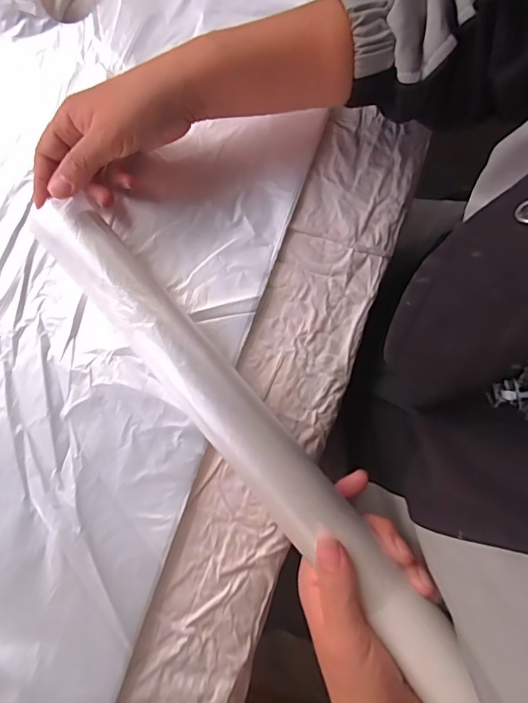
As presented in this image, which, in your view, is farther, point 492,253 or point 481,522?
point 481,522

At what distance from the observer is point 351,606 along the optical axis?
27.2 cm

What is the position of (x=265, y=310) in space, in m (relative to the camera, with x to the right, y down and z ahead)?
(-0.001, -0.033, 0.334)

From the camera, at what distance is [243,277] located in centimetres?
32.7

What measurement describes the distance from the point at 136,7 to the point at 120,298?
25.4cm

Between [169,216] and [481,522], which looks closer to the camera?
[481,522]

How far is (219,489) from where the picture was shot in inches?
12.79

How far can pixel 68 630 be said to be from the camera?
0.302m

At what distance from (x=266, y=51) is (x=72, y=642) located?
376mm

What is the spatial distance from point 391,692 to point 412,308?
8.38 inches

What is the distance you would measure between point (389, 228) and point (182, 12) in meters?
0.245

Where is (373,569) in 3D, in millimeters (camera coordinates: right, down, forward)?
(57, 113, 289)

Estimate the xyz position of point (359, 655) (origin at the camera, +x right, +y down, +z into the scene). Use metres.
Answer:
(0.045, 0.146, 0.272)

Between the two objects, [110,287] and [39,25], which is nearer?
[110,287]

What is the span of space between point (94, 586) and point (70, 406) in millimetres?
108

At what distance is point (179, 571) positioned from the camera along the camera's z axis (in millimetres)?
317

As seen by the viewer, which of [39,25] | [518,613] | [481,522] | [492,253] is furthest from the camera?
[39,25]

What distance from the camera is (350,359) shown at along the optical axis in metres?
0.342

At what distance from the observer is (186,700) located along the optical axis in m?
0.319

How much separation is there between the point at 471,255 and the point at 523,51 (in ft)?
0.488

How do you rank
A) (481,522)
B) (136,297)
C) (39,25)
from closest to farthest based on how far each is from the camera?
(481,522) → (136,297) → (39,25)

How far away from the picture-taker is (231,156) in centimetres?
33.5

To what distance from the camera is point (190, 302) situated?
0.323m
